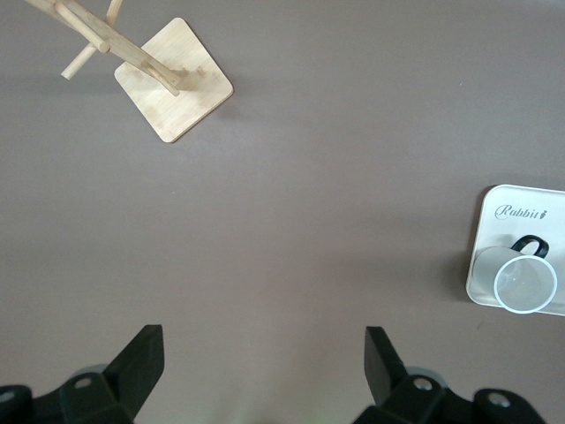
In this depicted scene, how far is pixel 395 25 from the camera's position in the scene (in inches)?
22.88

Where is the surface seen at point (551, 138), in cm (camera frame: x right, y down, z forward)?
(46.1, -13.4, 58.7)

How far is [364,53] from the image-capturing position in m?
0.591

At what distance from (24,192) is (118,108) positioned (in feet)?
0.836

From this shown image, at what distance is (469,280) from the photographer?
61.7 cm

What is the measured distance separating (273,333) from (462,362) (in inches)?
14.36

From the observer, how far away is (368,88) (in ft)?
1.961

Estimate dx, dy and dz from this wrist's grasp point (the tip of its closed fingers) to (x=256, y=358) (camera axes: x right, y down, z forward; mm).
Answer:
(-47, 219, 510)

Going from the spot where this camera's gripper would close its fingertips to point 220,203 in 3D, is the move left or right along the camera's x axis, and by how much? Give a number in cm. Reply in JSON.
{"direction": "left", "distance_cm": 11.1}

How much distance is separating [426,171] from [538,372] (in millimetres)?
436

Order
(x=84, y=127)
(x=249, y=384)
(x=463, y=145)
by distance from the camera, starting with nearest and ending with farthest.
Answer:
(x=463, y=145) → (x=84, y=127) → (x=249, y=384)

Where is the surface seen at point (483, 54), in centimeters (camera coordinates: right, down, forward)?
(33.7, -27.5, 57.8)

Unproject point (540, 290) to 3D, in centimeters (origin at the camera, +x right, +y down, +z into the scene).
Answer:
(41.3, 12.0, 54.9)

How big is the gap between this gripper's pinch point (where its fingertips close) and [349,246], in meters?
0.487

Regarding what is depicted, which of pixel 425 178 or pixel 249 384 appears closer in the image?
pixel 425 178

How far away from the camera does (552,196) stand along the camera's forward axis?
1.958ft

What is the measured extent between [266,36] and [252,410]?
0.715 metres

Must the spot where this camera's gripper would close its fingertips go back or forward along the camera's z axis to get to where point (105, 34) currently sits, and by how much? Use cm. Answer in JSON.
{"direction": "forward", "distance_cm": 21.9}

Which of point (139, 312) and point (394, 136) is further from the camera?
point (139, 312)

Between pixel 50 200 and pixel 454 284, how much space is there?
2.582 ft

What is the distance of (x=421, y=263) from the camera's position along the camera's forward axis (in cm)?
63.0

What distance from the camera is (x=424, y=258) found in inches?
24.73

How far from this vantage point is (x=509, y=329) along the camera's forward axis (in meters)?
0.634

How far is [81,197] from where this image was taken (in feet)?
2.154

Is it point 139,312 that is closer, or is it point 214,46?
point 214,46

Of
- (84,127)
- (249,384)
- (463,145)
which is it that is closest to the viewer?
(463,145)
